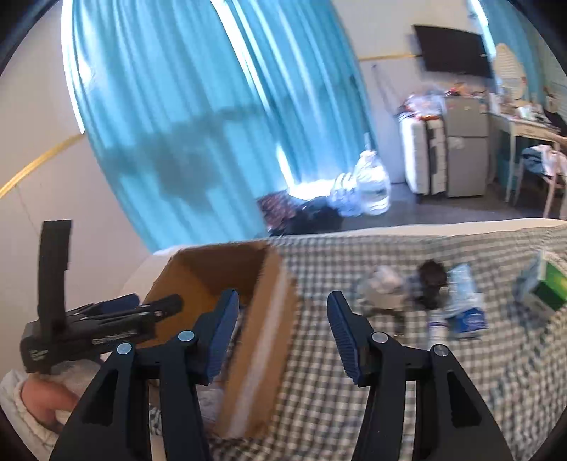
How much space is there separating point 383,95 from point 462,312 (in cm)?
176.4

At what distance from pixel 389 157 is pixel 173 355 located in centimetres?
200.5

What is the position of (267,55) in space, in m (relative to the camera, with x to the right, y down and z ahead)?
(-0.142, -1.611, 1.417)

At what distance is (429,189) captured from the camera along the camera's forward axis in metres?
1.346

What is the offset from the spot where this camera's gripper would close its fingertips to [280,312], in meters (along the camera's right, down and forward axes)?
(-0.005, 0.063, 0.154)

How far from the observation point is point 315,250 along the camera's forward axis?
44.8 centimetres

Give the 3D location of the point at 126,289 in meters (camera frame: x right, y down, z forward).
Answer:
(-0.544, 0.176, 0.599)

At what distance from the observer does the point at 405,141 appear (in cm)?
139.3

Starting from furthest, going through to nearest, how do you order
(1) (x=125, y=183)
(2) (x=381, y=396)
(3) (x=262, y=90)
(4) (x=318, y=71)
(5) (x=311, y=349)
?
(3) (x=262, y=90)
(4) (x=318, y=71)
(1) (x=125, y=183)
(5) (x=311, y=349)
(2) (x=381, y=396)

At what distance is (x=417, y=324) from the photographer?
277 millimetres

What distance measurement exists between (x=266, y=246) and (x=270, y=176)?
1642mm

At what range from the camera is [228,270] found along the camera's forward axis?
383 millimetres

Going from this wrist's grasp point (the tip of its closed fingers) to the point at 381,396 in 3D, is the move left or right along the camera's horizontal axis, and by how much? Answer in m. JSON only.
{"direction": "right", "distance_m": 0.028}

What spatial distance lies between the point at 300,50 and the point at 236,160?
3.872ft

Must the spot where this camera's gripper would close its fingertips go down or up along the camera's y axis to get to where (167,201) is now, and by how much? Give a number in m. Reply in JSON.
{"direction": "up", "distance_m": 0.200}

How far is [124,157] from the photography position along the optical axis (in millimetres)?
665

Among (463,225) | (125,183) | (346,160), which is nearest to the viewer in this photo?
(463,225)

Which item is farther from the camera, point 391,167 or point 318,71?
point 391,167

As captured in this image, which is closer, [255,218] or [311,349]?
[311,349]

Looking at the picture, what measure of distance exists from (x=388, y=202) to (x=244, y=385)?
154.8 cm

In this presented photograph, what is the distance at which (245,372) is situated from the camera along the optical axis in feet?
0.627

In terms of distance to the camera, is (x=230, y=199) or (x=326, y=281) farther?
(x=230, y=199)

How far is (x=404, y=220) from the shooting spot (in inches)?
52.86

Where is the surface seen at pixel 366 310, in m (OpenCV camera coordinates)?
(0.138, 0.120, 0.333)

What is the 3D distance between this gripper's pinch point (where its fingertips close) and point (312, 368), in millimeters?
234

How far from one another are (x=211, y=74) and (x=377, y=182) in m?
1.368

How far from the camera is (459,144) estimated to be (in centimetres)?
104.1
